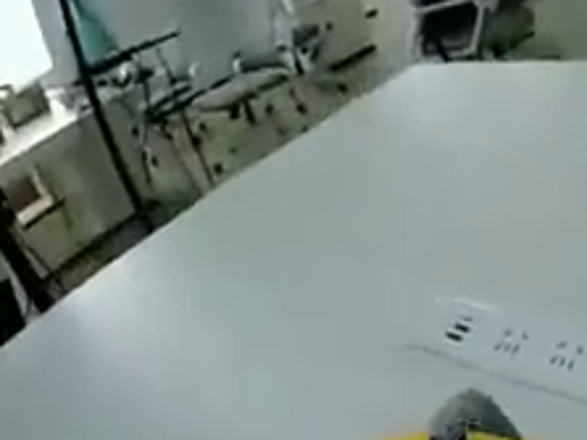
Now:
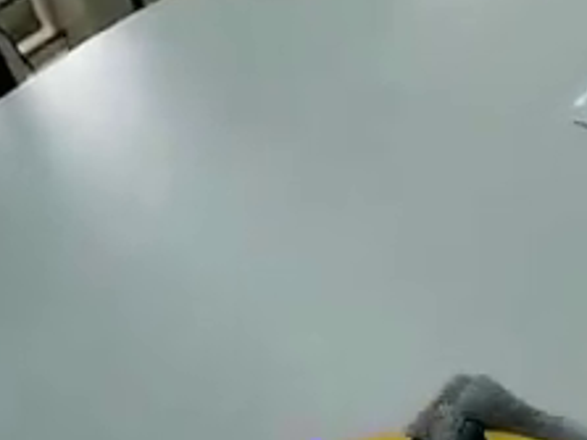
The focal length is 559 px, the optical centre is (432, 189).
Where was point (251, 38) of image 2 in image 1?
[220, 281]
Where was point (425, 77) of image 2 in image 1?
[323, 318]
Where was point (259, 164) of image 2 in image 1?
[228, 382]
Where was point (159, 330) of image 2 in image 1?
out of view
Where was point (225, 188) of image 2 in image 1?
[210, 397]
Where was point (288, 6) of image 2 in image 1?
[244, 252]
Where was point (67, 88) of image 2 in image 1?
[95, 313]
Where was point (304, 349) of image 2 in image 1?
out of view
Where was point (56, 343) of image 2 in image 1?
out of view
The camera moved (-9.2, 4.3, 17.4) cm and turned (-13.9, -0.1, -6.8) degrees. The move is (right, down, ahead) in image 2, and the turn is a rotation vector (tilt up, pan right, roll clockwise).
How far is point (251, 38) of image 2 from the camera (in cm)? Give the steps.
In image 1: (220, 281)
Lens distortion: too large to triangulate
Estimated depth ≈ 37.0 cm
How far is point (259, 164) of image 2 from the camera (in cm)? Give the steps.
In image 1: (228, 382)
Lens distortion: too large to triangulate
Estimated depth ≈ 25.1 cm
